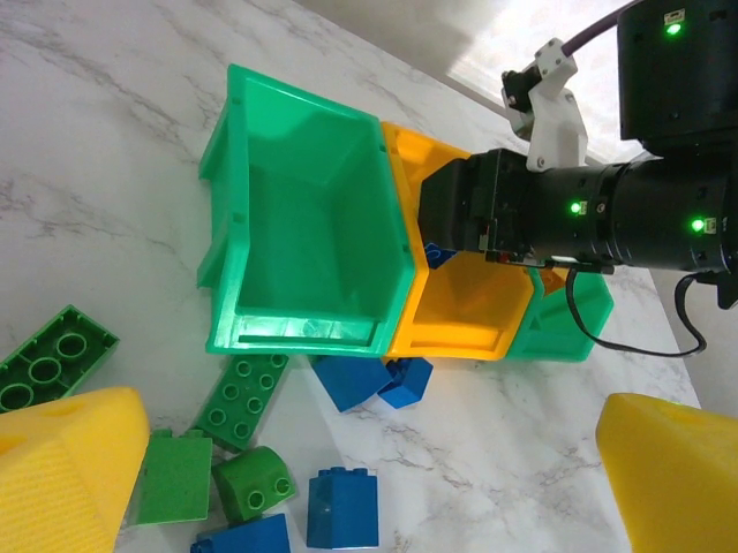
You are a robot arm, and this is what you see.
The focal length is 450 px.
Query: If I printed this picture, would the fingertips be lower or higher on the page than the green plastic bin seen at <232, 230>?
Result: lower
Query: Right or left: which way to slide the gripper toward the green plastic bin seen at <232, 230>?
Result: left
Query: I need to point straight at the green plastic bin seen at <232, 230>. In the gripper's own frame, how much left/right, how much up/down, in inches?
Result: left 2.9 in; down 0.9 in
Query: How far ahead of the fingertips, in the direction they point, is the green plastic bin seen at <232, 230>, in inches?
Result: 5.8 in
